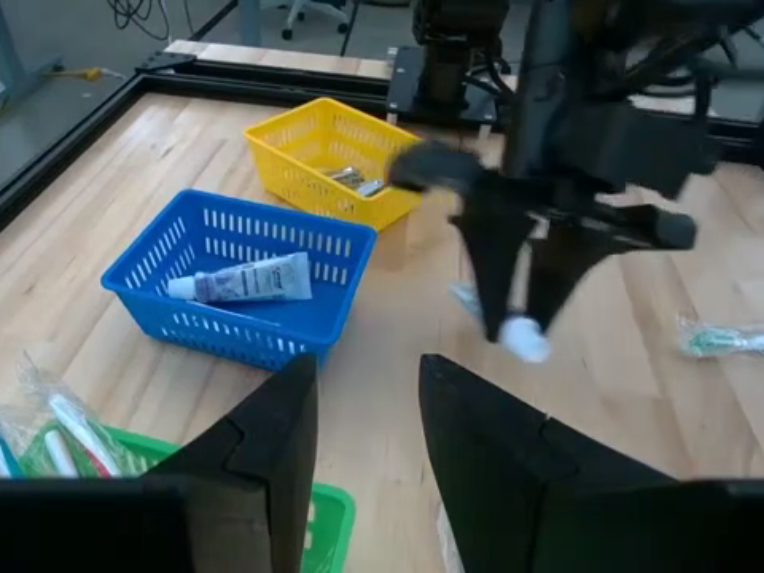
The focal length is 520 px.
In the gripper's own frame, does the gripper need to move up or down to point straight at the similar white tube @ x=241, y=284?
down
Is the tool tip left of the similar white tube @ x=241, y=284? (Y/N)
N
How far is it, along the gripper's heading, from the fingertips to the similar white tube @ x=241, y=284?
25.2 cm
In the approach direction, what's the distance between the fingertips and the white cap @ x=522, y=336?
16.9 cm
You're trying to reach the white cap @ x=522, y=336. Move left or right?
right
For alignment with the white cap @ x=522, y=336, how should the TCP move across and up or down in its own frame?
right 10.2 cm, then down 6.8 cm
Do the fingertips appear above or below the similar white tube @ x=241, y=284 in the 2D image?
below
